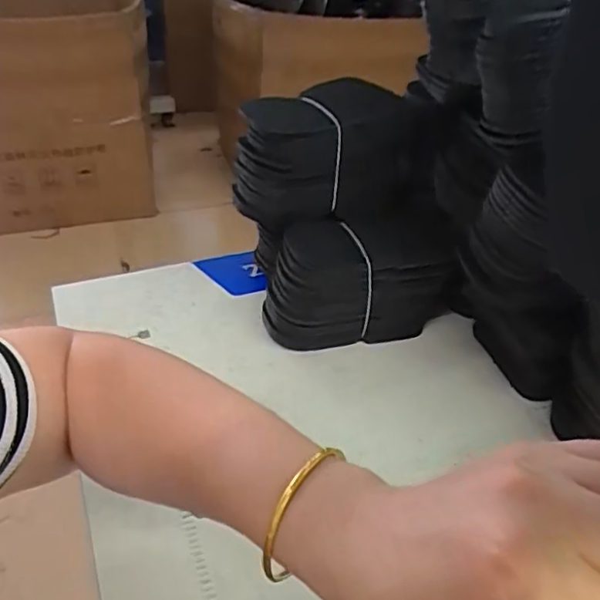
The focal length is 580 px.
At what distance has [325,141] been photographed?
19.06 inches

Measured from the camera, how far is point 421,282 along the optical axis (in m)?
0.524

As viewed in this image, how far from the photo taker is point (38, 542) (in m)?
1.130

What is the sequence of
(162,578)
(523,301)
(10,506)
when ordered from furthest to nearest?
(10,506) → (523,301) → (162,578)

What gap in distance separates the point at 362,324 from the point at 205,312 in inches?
6.25

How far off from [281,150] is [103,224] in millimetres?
1744

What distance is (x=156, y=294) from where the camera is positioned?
60.1cm

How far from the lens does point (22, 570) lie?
111.6 cm

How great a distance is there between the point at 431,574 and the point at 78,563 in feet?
3.805

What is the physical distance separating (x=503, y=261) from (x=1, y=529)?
3.591ft

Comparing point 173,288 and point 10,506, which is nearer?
point 173,288

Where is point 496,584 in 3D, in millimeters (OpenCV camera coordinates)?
(53, 77, 159)

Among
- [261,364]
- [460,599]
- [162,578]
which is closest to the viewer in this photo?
[460,599]

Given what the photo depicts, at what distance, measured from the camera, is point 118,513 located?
0.396 m

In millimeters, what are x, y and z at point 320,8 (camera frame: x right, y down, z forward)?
(71, -1016, 2033)

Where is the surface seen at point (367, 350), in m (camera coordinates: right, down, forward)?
(0.064, 0.048, 0.556)

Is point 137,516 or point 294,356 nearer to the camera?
point 137,516

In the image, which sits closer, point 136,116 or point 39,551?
point 39,551

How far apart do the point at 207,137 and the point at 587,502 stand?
253.1cm

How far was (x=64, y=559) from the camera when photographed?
1.135 meters

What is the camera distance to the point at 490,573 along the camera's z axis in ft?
0.522

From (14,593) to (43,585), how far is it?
0.175 feet

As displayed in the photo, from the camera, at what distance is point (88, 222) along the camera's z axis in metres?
2.073
